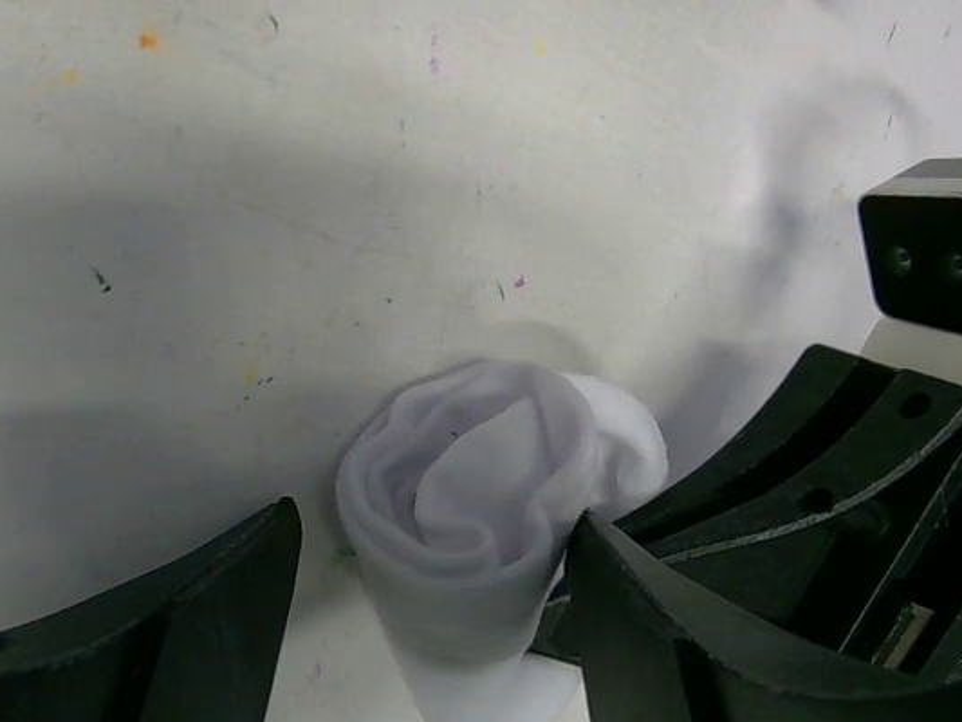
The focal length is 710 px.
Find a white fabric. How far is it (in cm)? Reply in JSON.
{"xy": [466, 486], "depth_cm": 15.4}
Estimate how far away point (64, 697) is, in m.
0.064
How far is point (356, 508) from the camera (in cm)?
15.3
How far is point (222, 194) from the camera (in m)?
0.125
